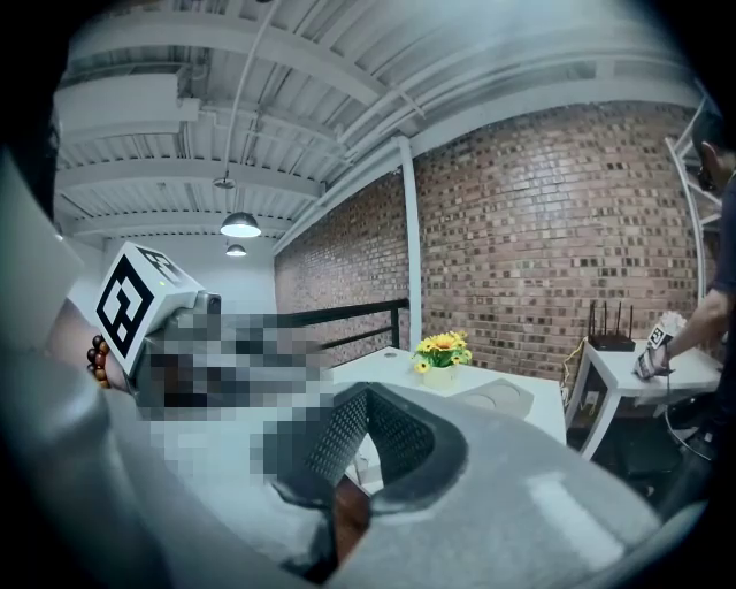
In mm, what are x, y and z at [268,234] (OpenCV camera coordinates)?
(-2908, -1732, 4455)

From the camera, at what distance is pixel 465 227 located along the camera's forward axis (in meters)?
1.169

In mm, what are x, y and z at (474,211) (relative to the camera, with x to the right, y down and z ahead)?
(773, -615, 1103)

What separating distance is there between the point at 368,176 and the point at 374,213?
20.12 inches

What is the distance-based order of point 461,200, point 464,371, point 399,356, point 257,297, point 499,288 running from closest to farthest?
1. point 464,371
2. point 399,356
3. point 499,288
4. point 461,200
5. point 257,297

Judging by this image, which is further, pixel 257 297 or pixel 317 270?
pixel 257 297

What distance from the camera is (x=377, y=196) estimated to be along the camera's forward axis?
1.797 m

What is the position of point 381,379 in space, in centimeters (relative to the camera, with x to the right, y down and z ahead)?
(4.3, 31.6, 60.9)

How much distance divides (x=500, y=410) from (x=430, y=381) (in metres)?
0.247

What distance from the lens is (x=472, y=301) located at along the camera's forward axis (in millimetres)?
1178

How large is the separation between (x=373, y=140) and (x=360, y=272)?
1.421 meters

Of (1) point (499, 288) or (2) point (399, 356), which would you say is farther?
(1) point (499, 288)

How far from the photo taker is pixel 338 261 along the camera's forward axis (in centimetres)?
241.3

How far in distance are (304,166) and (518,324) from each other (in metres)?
3.098

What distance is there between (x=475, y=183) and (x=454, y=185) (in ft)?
0.558

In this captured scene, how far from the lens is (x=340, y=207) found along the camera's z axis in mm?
2320

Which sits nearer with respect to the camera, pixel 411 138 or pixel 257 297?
pixel 411 138

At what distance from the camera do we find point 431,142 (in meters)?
1.244

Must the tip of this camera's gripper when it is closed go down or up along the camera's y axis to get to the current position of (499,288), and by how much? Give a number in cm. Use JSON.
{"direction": "up", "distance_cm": 9.5}

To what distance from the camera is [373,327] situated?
1.978 meters

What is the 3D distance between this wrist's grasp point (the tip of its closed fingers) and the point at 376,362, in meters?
0.695

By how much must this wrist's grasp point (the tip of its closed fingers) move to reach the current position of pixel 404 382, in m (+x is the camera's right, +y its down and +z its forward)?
(0.129, 0.259, 0.465)

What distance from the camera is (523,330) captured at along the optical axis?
2.984 ft

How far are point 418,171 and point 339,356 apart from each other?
8.402ft

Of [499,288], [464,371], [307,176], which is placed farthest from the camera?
[307,176]

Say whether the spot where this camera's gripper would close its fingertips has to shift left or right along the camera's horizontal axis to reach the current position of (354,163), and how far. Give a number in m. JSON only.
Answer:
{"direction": "left", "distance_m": 0.182}

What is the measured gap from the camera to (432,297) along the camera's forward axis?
1.417 metres
